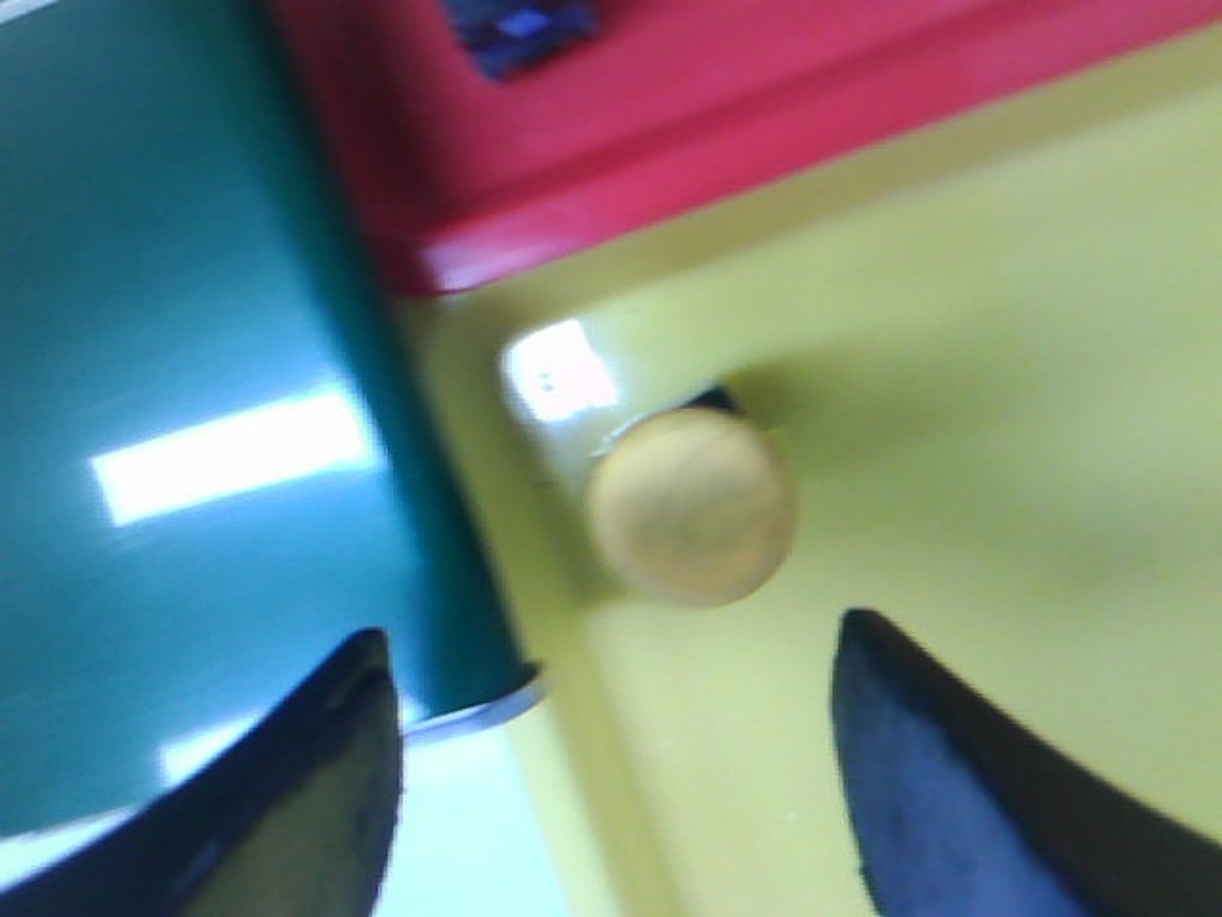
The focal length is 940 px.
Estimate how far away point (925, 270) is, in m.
0.237
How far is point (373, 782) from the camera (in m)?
0.102
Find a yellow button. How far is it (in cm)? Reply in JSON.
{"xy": [690, 501], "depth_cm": 16.9}
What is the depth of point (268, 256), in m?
0.175
